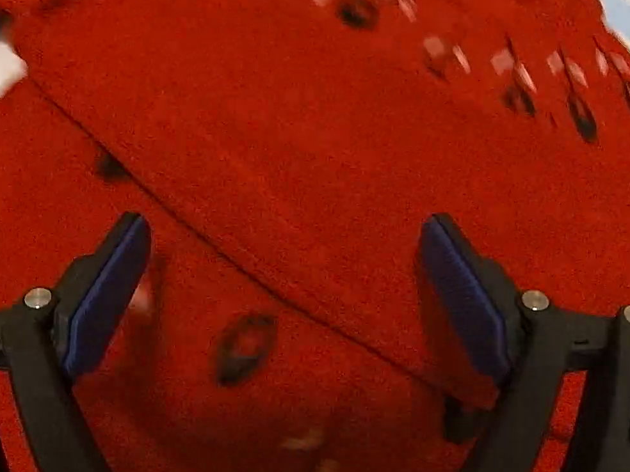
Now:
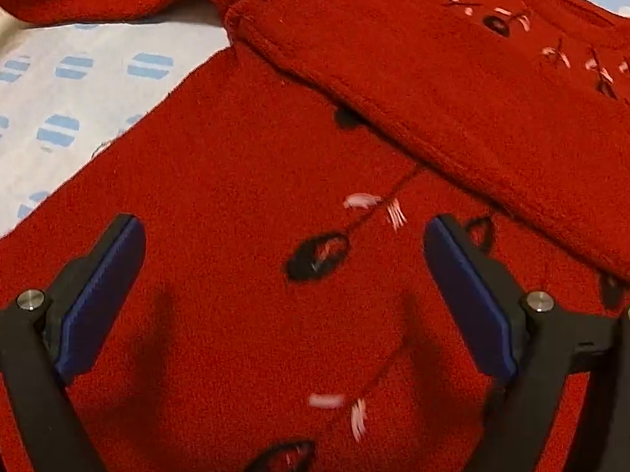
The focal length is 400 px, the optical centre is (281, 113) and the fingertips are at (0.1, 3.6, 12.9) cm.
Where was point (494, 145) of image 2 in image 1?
[298, 201]
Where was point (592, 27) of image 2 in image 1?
[513, 7]
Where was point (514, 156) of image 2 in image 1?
[328, 217]
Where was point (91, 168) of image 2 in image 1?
out of view
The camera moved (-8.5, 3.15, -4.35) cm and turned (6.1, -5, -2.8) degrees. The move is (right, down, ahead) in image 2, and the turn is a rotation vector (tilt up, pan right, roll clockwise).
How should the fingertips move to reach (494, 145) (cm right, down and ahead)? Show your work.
Match in image 1: (298, 201)
Lens distortion: too large to triangulate
Depth ≈ 17.1 cm
Right of the camera ≈ 10.2 cm
Down from the camera ≈ 1.5 cm
From the fingertips = (right, down, depth) - fingertips = (10.2, 1.5, 17.1) - (0.1, 3.6, 12.9) = (10.1, -2.1, 4.2) cm
Is that point where the fingertips would close? no
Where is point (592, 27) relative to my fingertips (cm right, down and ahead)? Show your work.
Match in image 1: (513, 7)
Lens distortion: too large to triangulate
Depth ≈ 22.5 cm
Right of the camera ≈ 23.2 cm
Down from the camera ≈ -6.4 cm
From the fingertips = (right, down, depth) - fingertips = (23.2, -6.4, 22.5) - (0.1, 3.6, 12.9) = (23.1, -10.0, 9.6) cm
Is that point where the fingertips would close? no
